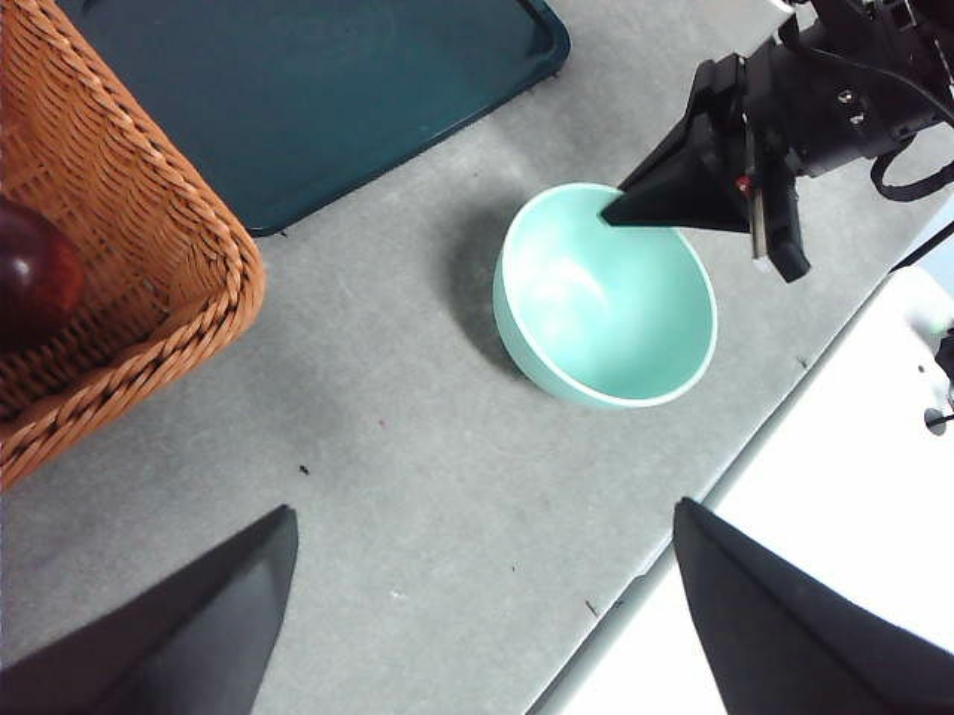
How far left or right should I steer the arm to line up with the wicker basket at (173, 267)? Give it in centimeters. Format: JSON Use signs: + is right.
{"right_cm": -13.8}

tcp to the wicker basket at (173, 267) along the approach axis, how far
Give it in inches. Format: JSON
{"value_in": 7.3}

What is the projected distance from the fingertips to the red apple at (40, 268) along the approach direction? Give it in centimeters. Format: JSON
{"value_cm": 14.0}

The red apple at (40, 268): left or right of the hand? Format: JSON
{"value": "left"}

